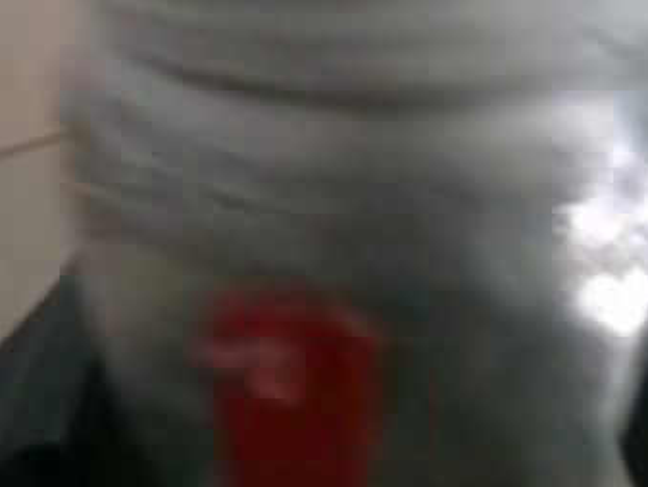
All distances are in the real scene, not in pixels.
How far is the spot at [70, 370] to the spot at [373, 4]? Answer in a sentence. I get 4.0 centimeters.
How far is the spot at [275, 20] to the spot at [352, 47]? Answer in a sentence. I get 1.0 centimeters.
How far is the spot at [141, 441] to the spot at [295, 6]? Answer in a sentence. I get 4.1 centimeters.
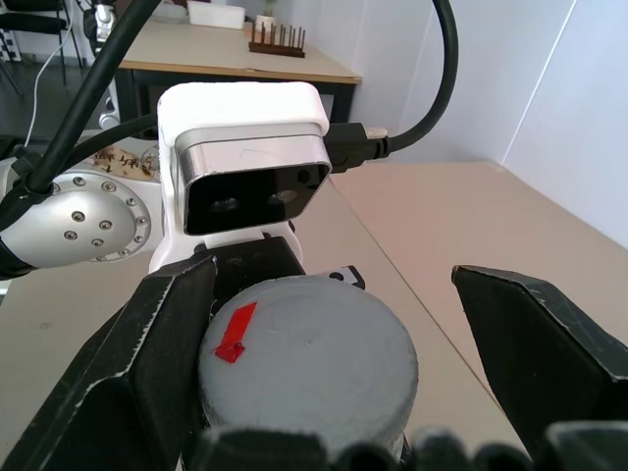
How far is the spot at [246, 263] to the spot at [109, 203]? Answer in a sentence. I get 9.1 centimeters.
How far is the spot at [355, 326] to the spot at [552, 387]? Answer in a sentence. I get 4.0 centimeters.
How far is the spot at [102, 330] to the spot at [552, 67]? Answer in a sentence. I get 85.0 centimeters.
